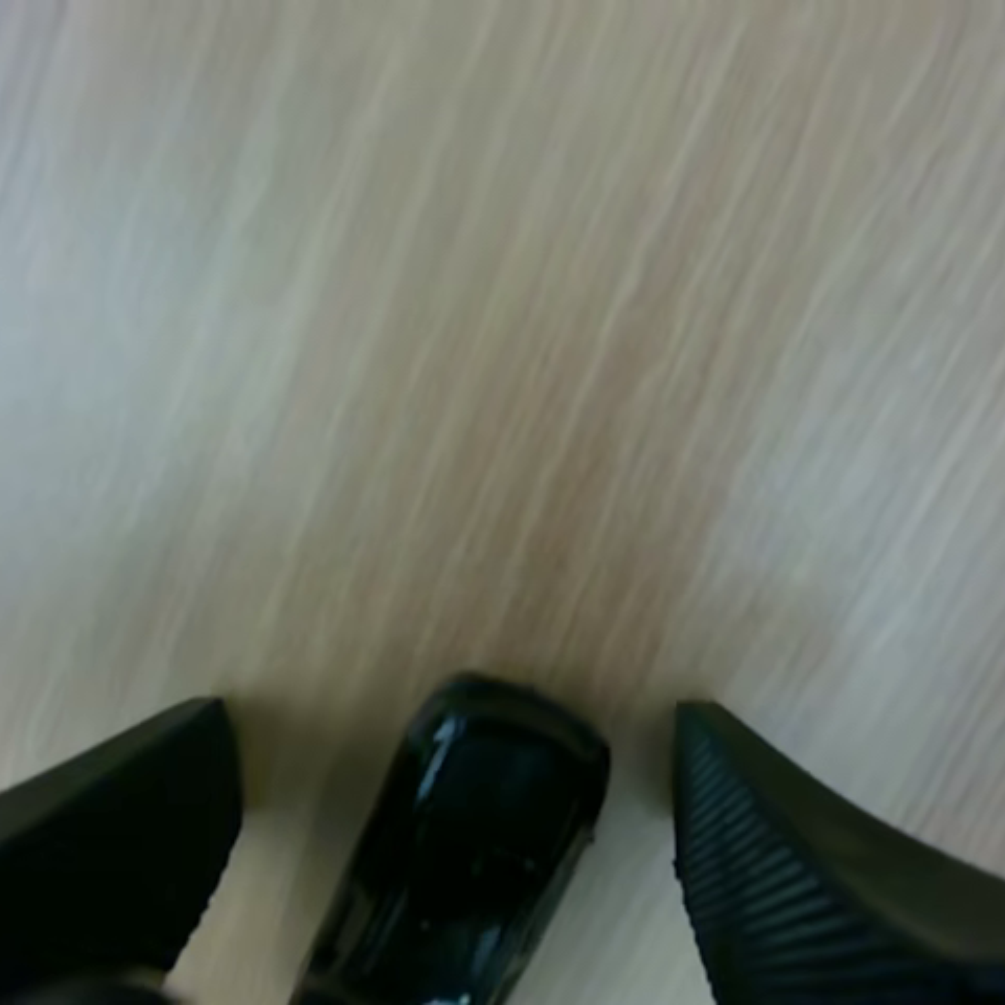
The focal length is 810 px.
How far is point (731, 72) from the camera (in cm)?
10.7
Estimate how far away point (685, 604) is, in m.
0.120
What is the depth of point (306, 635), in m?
0.120
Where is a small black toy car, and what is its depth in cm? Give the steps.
Position in the image: (463, 840)
Endpoints: (366, 826), (556, 910)
Size in the image = sqrt((556 - 366)**2 + (910 - 826)**2) = 208 px
Actual size ~ 2.8 cm
Distance = focal length * actual size / size in the image = 810 * 2.8 / 208 = 10.9 cm
